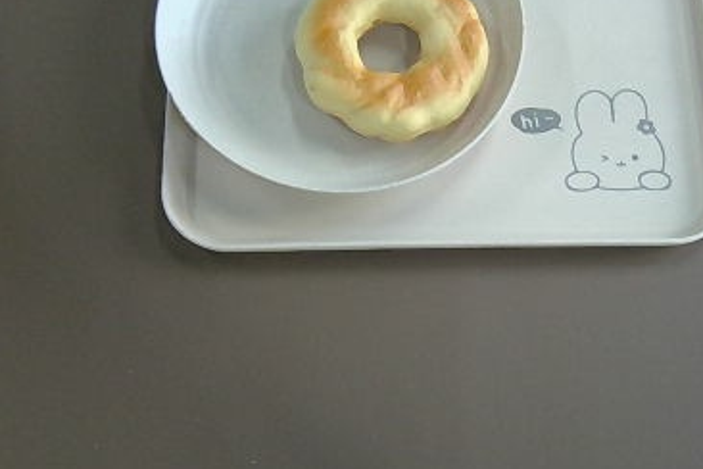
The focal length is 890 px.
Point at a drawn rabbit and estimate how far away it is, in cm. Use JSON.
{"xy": [619, 150], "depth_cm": 50.6}
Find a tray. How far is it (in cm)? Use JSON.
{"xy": [619, 85], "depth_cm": 51.7}
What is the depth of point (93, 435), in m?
0.443
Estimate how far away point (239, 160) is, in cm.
46.0
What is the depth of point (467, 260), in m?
0.482
